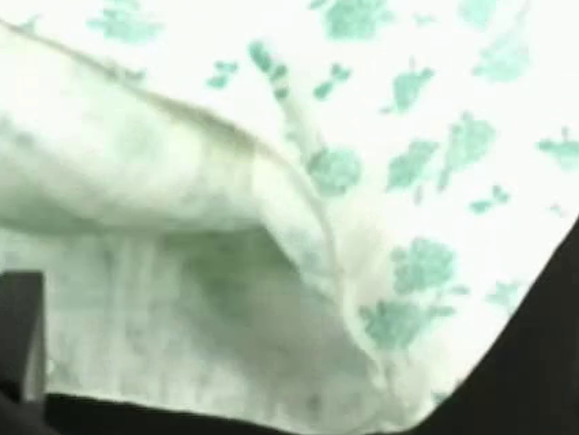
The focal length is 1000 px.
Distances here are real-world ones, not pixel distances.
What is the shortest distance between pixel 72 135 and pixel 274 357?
9.3 centimetres

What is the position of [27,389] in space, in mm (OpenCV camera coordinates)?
(-34, 22, 126)

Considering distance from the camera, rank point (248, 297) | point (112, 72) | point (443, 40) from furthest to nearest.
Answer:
point (248, 297) > point (443, 40) > point (112, 72)

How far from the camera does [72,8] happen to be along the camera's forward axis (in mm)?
198

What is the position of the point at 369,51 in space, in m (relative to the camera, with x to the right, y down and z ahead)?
(0.017, -0.037, 0.227)

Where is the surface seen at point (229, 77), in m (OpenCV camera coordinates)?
(-0.012, -0.028, 0.202)

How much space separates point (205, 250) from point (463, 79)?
7.2 centimetres

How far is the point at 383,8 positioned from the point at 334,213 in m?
0.05

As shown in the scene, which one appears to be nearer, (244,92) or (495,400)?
(244,92)

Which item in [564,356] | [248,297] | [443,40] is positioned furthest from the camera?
[564,356]

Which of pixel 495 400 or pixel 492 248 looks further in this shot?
pixel 495 400

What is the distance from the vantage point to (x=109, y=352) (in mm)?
264

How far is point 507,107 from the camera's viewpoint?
23.6cm

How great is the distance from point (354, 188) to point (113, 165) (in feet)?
0.20

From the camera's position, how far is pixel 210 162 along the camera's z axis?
20.5 centimetres

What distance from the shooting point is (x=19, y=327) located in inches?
5.19

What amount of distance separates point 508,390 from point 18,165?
15.8 cm

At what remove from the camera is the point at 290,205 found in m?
0.21

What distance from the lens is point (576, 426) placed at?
0.29 meters

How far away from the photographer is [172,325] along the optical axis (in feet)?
0.86

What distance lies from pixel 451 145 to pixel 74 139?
0.09m

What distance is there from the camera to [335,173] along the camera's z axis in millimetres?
231
